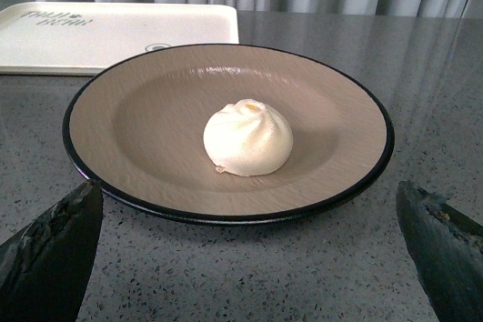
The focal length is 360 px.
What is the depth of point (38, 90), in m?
0.381
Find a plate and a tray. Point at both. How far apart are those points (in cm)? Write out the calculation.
Plate: pixel (134, 124), depth ~ 27.9 cm
Tray: pixel (33, 37), depth ~ 52.0 cm
Difference in the image plane ~ 22.9 cm
Depth difference = 52.0 - 27.9 = 24.1 cm
Total distance = sqrt(difference in the image plane**2 + depth difference**2) = sqrt(22.9**2 + 24.1**2) = 33.2 cm
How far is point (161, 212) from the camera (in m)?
0.173
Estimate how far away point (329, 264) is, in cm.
20.2
